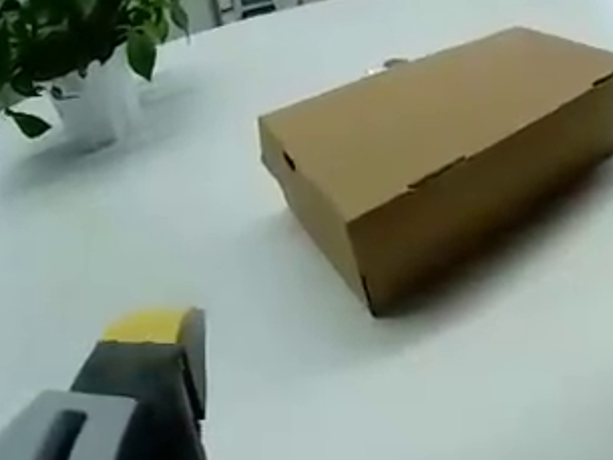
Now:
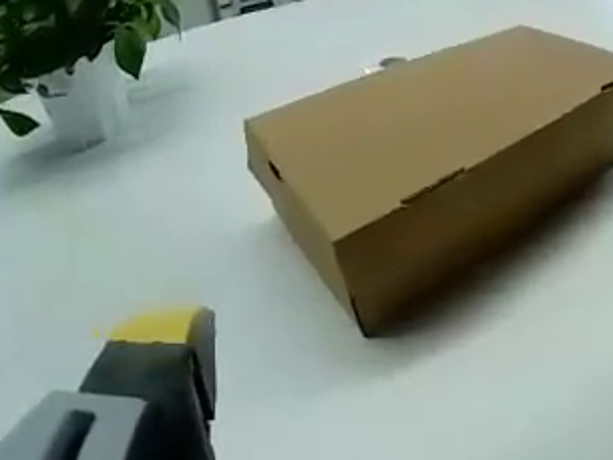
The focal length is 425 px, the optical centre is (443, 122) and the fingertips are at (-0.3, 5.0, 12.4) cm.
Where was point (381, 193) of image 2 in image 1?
[392, 177]
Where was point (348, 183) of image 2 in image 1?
[361, 169]
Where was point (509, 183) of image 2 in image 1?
[508, 171]
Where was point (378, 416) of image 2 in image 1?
[387, 393]
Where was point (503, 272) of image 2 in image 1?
[503, 256]
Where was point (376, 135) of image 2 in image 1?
[386, 126]
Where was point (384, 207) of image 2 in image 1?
[393, 191]
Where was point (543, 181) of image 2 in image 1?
[540, 171]
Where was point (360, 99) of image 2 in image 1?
[365, 97]
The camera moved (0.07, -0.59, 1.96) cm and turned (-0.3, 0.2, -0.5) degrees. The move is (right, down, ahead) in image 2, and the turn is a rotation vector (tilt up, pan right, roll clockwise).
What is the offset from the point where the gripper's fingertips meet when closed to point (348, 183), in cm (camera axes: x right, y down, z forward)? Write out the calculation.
Same point in image 1: (361, 169)
Lens distortion: too large to triangulate
Estimated depth ~ 22.2 cm
Right of the camera ~ -5.1 cm
Down from the camera ~ 3.3 cm
Offset = (right, down, depth) - fingertips = (-5.1, 3.3, 22.2) - (-0.3, 5.0, 12.4) = (-4.8, -1.7, 9.8) cm
Between the fingers? no
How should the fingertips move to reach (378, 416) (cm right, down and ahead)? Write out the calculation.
Same point in image 1: (387, 393)
Lens distortion: too large to triangulate
Estimated depth ~ 18.7 cm
Right of the camera ~ -3.5 cm
Down from the camera ~ 15.9 cm
Offset = (right, down, depth) - fingertips = (-3.5, 15.9, 18.7) - (-0.3, 5.0, 12.4) = (-3.2, 10.9, 6.3) cm
Between the fingers? no
